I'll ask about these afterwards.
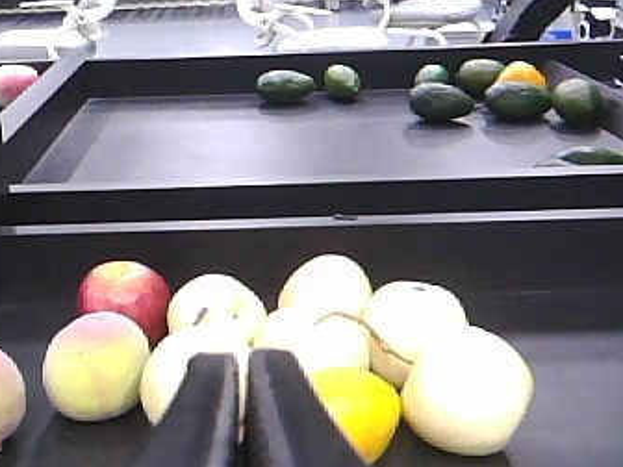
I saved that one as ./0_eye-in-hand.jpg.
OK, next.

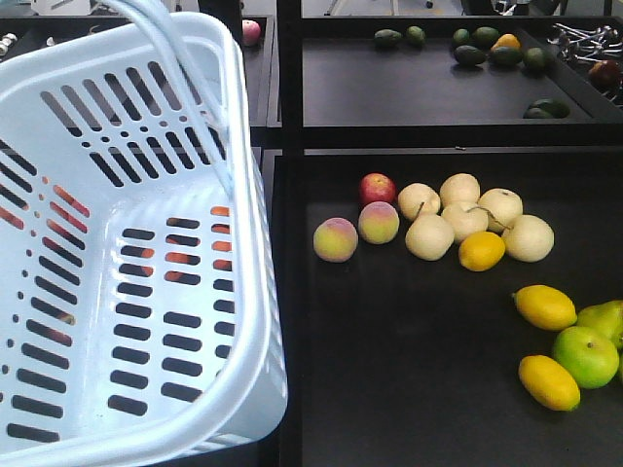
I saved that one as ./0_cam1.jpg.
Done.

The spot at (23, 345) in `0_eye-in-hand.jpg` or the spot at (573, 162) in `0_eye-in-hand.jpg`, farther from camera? Looks like the spot at (573, 162) in `0_eye-in-hand.jpg`.
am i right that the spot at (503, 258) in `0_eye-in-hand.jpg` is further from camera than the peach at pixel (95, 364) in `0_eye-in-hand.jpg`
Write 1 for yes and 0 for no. 1
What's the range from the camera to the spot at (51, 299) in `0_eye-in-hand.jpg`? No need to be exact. Approximately 826 millimeters.
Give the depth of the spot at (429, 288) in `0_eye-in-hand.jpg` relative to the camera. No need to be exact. I'd estimate 691 millimeters.
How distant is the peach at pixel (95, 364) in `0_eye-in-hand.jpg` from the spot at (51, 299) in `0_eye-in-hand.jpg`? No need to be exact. ~221 millimeters
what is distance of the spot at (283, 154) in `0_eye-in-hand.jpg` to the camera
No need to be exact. Maybe 1227 millimeters.
